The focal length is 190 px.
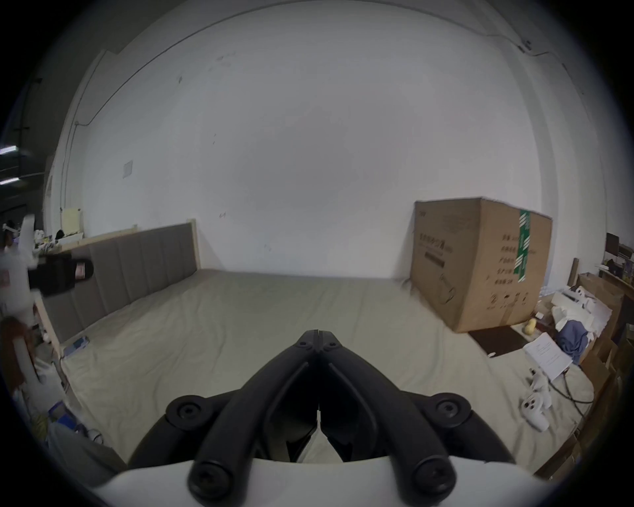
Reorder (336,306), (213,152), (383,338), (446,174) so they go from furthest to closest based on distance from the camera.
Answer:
(213,152)
(446,174)
(336,306)
(383,338)

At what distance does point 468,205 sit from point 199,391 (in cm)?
97.3

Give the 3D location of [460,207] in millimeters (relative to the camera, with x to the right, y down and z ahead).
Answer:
(537, -175, 557)

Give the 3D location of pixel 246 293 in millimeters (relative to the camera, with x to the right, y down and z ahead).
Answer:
(-354, 199, 888)

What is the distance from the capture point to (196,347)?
0.466 meters

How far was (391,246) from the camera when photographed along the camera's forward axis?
1104 millimetres

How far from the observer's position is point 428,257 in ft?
2.791

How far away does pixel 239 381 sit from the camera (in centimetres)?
37.4

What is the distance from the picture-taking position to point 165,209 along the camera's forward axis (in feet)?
3.991

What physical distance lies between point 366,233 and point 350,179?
0.339m

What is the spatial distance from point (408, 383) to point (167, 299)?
3.468 ft

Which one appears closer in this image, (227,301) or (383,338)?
(383,338)

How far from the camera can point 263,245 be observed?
1.191 m

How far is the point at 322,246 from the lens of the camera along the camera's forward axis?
1152 mm

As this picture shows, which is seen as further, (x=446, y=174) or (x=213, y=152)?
(x=213, y=152)

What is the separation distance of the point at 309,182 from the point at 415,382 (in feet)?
3.532

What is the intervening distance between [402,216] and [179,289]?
138.1cm

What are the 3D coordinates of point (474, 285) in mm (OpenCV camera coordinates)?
(539, 108, 489)

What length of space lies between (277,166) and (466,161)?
1.259m

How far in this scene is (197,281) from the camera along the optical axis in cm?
101.1

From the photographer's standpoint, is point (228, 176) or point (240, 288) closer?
point (240, 288)

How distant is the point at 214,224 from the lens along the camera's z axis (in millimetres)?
1200

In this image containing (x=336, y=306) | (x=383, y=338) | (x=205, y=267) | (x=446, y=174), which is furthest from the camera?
(x=205, y=267)
